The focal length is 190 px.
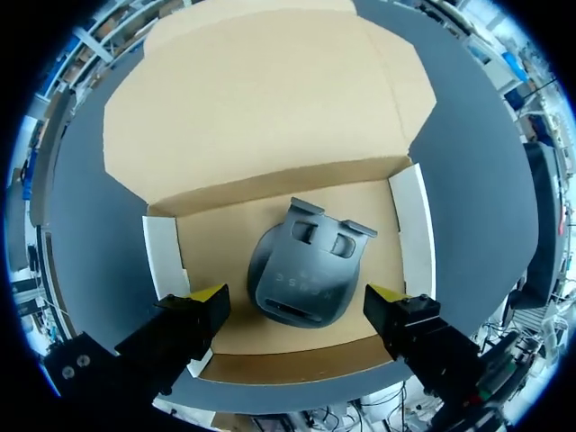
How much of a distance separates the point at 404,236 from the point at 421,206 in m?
0.035

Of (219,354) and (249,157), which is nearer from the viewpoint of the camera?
(249,157)

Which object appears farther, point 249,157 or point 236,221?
point 236,221

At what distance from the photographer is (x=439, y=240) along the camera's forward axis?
0.484 feet

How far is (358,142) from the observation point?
10.9 cm

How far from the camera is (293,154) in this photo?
108 millimetres

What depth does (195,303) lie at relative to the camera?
7.4cm

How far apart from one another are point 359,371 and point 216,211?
0.555ft

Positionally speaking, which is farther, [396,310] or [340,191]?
[340,191]

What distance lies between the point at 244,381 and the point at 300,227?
13.0 centimetres

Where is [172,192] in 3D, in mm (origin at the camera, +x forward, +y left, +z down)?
(107, 84, -21)

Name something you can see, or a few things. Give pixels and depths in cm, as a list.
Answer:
- dark grey metal phone stand [301,283]: 12.0 cm

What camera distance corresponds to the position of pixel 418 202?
0.115 m

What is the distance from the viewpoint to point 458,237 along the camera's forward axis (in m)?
0.148

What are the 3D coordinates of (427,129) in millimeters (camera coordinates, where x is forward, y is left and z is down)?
(151, -142, -102)

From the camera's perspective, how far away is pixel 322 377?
4.08 inches

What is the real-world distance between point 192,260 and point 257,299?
0.073m

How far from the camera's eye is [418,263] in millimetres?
124
